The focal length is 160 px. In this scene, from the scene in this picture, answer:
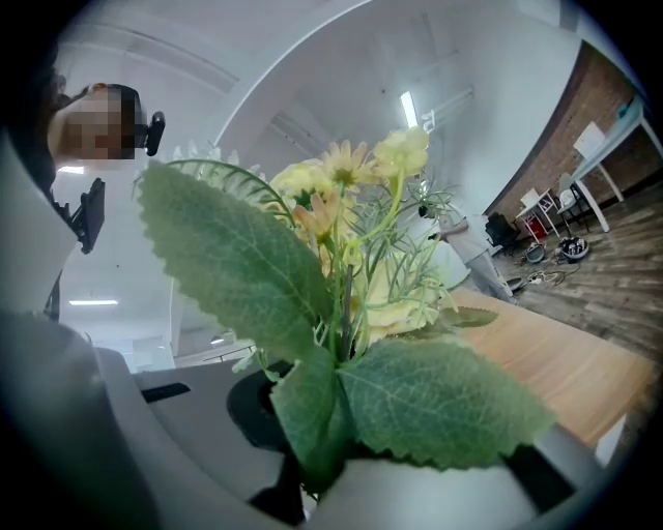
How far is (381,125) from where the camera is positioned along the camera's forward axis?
7.485 feet

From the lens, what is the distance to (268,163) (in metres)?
2.08

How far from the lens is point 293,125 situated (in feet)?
5.63
